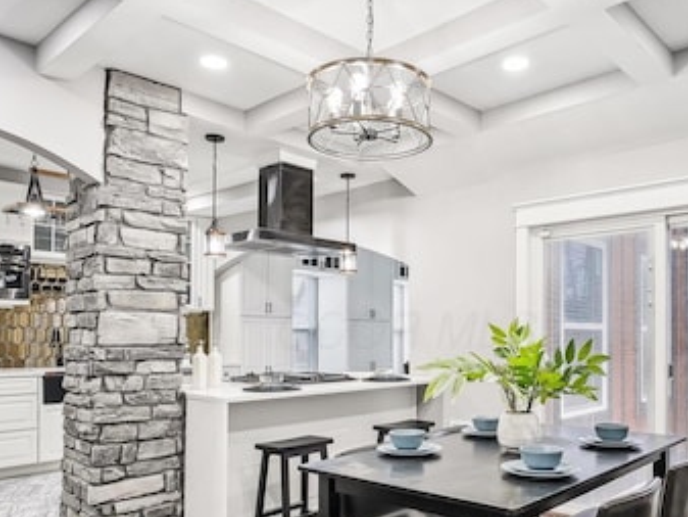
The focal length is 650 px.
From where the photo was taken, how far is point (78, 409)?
12.1 ft

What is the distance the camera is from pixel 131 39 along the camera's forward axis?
333 cm

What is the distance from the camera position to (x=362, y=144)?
9.25 feet

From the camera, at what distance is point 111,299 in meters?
3.67

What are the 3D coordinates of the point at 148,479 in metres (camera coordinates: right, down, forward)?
(-1.11, 1.27, 3.72)

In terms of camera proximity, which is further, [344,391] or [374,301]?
[374,301]

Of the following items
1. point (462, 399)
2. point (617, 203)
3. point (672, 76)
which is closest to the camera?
point (672, 76)

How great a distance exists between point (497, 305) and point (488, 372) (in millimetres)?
2124

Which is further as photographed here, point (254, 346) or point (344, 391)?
point (254, 346)

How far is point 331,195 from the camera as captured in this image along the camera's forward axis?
6207 mm

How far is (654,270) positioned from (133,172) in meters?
3.20

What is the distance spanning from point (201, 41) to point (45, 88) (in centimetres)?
87

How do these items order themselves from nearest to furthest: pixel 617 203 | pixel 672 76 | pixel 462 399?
1. pixel 672 76
2. pixel 617 203
3. pixel 462 399

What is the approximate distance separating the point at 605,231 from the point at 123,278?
3.02 metres

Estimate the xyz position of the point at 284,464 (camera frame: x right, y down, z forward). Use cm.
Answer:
(-33, 117, 361)

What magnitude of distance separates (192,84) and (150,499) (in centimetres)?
244

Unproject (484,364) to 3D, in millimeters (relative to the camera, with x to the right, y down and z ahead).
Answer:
(596, 449, 2648)

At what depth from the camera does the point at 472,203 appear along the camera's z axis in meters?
4.95

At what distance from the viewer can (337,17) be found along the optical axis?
328cm

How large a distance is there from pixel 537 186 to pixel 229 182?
3281mm

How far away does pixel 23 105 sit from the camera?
11.8 ft

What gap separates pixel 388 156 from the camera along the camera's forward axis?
2.93 metres

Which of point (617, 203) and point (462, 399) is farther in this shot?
point (462, 399)
